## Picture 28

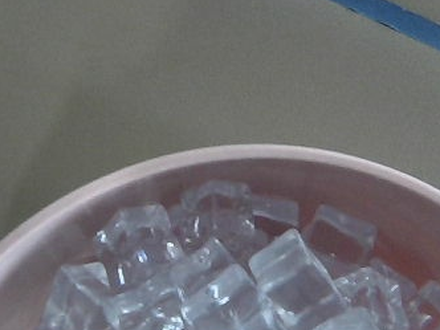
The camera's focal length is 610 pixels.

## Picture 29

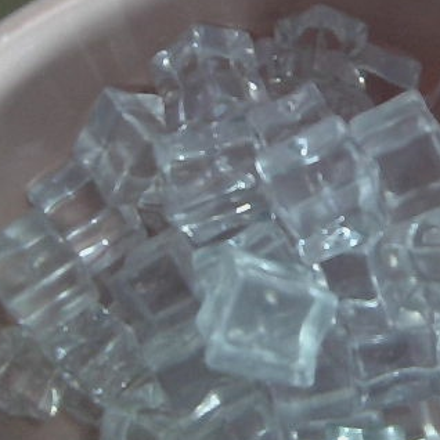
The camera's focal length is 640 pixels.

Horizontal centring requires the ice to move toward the left.
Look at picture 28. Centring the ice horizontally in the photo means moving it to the left.
